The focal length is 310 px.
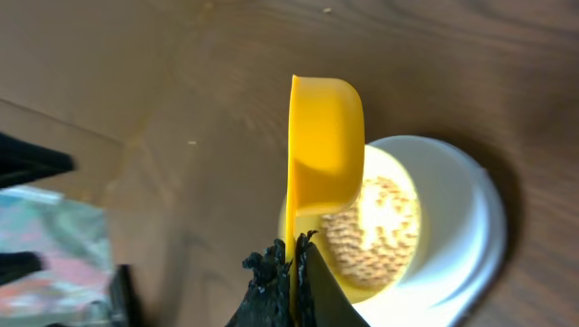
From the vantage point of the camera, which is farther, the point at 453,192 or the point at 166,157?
the point at 166,157

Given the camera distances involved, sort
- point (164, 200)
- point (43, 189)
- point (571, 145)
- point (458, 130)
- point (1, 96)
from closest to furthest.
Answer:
point (571, 145)
point (458, 130)
point (164, 200)
point (1, 96)
point (43, 189)

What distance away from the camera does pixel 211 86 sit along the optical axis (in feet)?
2.162

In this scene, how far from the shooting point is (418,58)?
332 mm

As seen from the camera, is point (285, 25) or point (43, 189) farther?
point (43, 189)

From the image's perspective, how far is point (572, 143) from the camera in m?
0.222

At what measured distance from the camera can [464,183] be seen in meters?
0.224

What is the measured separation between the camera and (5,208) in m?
0.794

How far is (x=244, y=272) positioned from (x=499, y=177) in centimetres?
30.3

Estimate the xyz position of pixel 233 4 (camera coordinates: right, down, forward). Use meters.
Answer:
(-0.133, -0.381, 0.732)

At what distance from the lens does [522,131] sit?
0.245 metres

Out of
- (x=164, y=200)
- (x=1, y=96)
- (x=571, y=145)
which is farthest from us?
(x=1, y=96)

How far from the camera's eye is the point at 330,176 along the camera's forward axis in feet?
0.373

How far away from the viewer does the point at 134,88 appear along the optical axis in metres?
0.831

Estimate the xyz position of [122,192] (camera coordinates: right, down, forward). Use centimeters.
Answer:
(-44.2, 7.6, 81.3)

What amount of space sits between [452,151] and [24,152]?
32.7 centimetres

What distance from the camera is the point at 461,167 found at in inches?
9.03

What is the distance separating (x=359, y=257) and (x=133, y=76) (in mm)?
800

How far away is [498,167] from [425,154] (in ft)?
0.191

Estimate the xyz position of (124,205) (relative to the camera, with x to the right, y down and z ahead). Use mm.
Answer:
(-417, 107, 776)

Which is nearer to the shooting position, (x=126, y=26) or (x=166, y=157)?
(x=166, y=157)

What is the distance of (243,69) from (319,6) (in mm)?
181

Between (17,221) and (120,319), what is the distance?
1.771ft
